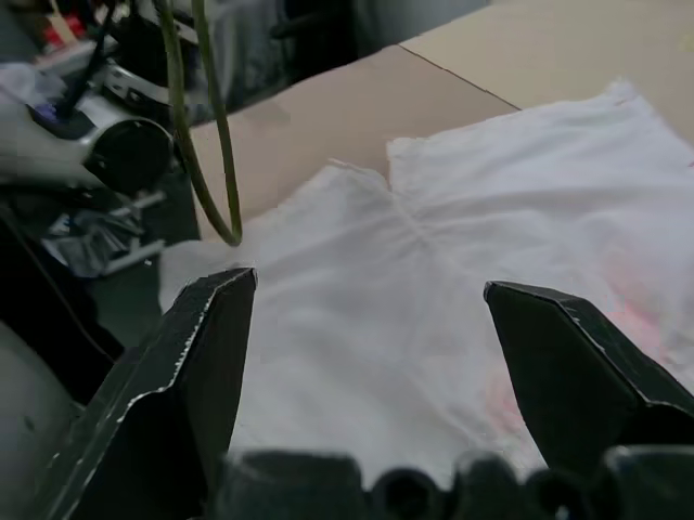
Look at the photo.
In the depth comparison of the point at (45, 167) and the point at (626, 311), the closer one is the point at (626, 311).
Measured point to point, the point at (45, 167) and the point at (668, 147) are 498 mm apart.
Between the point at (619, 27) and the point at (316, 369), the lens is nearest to the point at (316, 369).
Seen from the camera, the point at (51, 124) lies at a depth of 315 mm.
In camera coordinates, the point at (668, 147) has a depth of 351 mm.
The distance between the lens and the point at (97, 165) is 313 mm.
